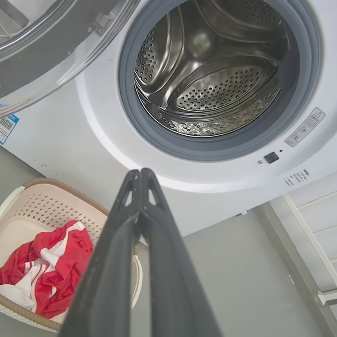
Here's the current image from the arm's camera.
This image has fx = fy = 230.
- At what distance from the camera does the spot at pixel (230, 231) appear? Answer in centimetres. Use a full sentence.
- The distance from the camera to the spot at pixel (230, 231) comes out to 131.8 cm.
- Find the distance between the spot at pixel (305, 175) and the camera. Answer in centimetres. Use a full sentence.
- Looking through the camera, the spot at pixel (305, 175) is about 50.8 cm away.
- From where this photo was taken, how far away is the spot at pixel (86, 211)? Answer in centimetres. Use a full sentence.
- The spot at pixel (86, 211) lies at roughly 52.4 cm from the camera.
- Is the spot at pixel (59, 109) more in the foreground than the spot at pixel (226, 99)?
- Yes.
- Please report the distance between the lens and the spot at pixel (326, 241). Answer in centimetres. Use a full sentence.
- The z-distance from the camera to the spot at pixel (326, 241) is 179.1 cm.
